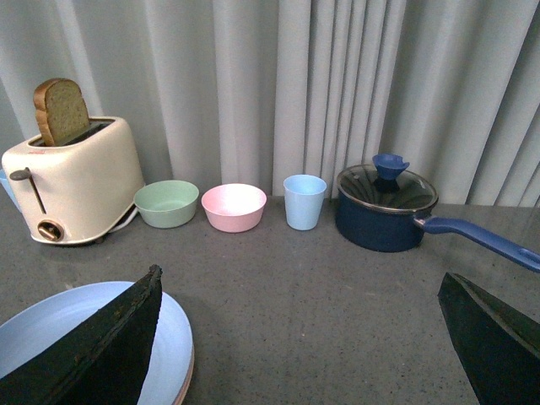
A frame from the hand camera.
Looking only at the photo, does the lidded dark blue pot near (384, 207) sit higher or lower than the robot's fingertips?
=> Higher
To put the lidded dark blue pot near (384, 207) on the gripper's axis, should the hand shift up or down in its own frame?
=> Down
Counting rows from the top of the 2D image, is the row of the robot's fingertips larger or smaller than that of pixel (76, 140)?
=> Larger
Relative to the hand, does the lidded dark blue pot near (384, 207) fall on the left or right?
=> Right
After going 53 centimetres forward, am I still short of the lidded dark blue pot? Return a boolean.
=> False
